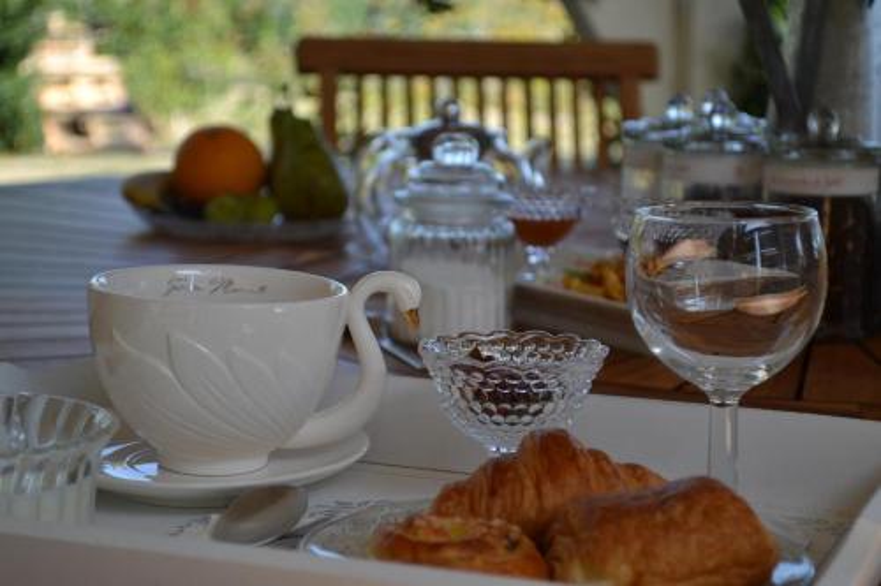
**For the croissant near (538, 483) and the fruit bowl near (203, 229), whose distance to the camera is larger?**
The fruit bowl.

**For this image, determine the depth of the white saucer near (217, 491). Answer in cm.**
106.9 cm.

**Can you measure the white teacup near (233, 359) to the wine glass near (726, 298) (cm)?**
21.9 cm.

